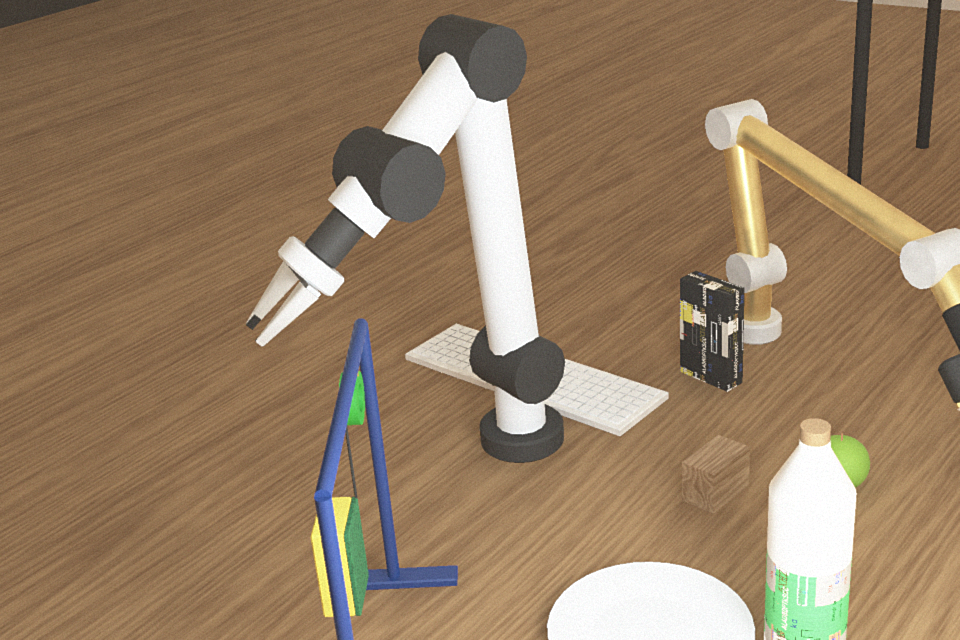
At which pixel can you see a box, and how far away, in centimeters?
(711, 330), 194.4 centimeters

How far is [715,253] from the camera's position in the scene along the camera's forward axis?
7.953 feet

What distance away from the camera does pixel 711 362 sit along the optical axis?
196.9 centimetres

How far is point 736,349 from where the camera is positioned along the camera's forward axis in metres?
1.947

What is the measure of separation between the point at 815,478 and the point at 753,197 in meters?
0.820

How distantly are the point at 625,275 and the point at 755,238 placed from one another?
37.4 cm

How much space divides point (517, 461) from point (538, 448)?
36 millimetres

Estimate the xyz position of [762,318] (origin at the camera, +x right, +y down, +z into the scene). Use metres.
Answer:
(0.463, -0.002, 2.089)

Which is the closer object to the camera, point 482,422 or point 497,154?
point 497,154

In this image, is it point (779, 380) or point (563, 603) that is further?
point (779, 380)

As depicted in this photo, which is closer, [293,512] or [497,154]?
[497,154]

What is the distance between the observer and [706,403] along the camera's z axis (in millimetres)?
1941

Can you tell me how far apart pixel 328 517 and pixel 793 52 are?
2.804m

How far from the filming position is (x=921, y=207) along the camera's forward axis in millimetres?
2546

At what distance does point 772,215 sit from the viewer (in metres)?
2.566

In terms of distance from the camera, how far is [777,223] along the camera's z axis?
2529 millimetres

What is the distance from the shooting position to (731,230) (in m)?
2.515

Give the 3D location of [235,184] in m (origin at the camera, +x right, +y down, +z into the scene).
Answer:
(-0.569, -0.315, 2.964)
